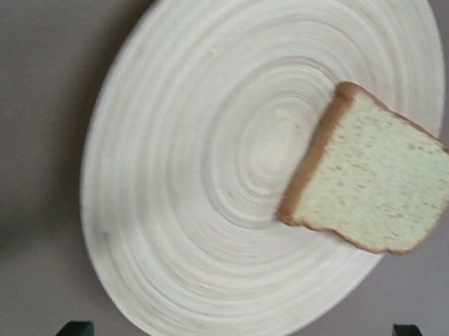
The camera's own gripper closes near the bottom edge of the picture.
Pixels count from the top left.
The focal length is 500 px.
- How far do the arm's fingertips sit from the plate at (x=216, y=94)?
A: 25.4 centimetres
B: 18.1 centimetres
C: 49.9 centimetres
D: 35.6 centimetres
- B: 18.1 centimetres
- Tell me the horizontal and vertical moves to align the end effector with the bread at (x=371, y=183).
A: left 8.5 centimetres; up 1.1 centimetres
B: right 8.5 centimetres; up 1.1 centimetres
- B: right 8.5 centimetres; up 1.1 centimetres
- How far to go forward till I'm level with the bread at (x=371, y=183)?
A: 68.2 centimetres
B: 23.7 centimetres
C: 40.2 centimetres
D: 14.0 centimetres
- B: 23.7 centimetres
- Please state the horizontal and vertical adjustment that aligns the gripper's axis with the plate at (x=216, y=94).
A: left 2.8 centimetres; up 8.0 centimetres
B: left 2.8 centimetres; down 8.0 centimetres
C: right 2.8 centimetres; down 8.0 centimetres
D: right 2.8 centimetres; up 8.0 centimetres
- A: left 2.8 centimetres; up 8.0 centimetres
